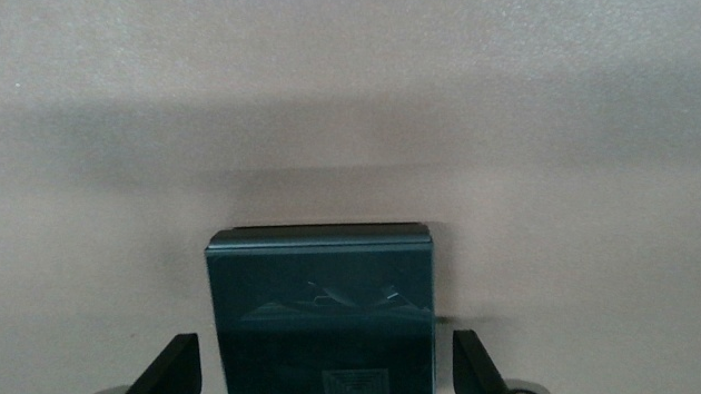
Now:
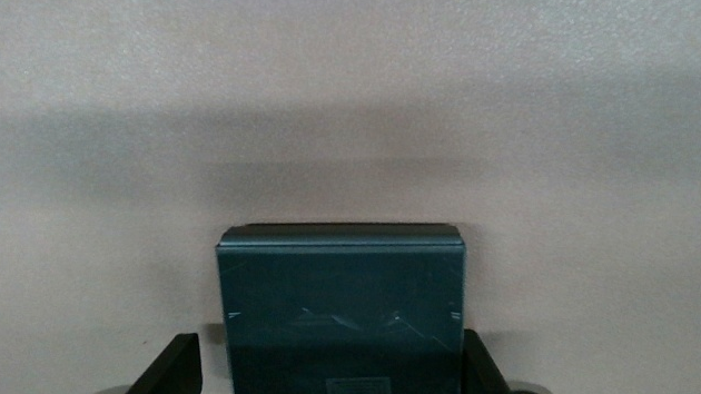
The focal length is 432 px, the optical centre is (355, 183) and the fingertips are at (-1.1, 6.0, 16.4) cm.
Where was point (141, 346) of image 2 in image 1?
[129, 339]
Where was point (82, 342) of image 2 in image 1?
[73, 334]
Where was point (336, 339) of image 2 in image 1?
[321, 332]
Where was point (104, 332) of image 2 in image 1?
[94, 324]
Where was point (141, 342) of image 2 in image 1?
[129, 335]
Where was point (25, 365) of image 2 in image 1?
[18, 357]
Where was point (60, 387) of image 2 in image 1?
[53, 378]
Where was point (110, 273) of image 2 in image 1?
[102, 267]
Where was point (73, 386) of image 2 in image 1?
[65, 377]
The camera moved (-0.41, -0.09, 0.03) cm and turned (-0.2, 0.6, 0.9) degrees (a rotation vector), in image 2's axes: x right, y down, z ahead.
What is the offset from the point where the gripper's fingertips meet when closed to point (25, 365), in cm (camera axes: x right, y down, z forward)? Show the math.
In image 1: (18, 357)
Lens distortion: small
With the camera's turn undone = (18, 357) rotated by (0.2, -0.6, -0.9) degrees = (14, 362)
Parallax in x = 14 - 25 = -11 px
Pixels from centre = 14 - 355 = -341 px
Depth = (focal length * move right - pixels from centre * move ahead) / parallax = (432 * (-0.41) - (-341) * 0.03) / (-11) = (-177.12 - (-10.23)) / (-11) = -166.89 / (-11) = 15.2 cm
Right of the camera: about -11.8 cm
Down from the camera: about 6.5 cm
Offset = (right, down, depth) - fingertips = (-11.8, 6.5, 15.2) - (-1.1, 6.0, 16.4) = (-10.7, 0.5, -1.2) cm
Is that point where the fingertips would close? no
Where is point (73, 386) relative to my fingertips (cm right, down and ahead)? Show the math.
In image 1: (65, 377)
Lens distortion: small
With the camera's turn undone = (65, 377) rotated by (0.2, -0.6, -0.9) degrees = (62, 381)
Parallax in x = 62 - 73 = -11 px
Pixels from centre = 62 - 355 = -293 px
Depth = (focal length * move right - pixels from centre * move ahead) / parallax = (432 * (-0.41) - (-293) * 0.03) / (-11) = (-177.12 - (-8.79)) / (-11) = -168.33 / (-11) = 15.3 cm
Right of the camera: about -10.1 cm
Down from the camera: about 7.3 cm
Offset = (right, down, depth) - fingertips = (-10.1, 7.3, 15.3) - (-1.1, 6.0, 16.4) = (-9.0, 1.3, -1.1) cm
Is that point where the fingertips would close? no
